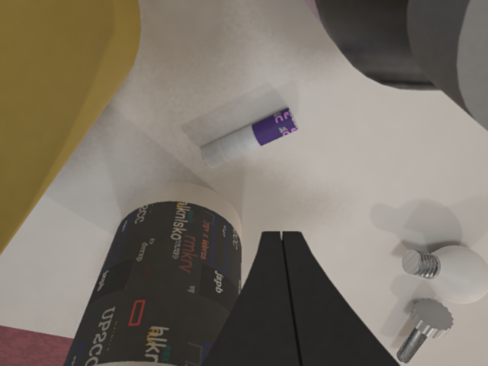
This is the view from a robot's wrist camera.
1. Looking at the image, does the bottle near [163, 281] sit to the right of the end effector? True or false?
False
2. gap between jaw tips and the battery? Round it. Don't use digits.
Six centimetres
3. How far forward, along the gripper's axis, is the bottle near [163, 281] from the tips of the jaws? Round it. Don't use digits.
One centimetre
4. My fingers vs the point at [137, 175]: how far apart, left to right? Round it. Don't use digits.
Left: six centimetres
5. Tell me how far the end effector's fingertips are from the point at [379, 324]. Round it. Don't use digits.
Twenty centimetres
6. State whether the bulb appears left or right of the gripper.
Right
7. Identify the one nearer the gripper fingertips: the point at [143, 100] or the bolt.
The point at [143, 100]
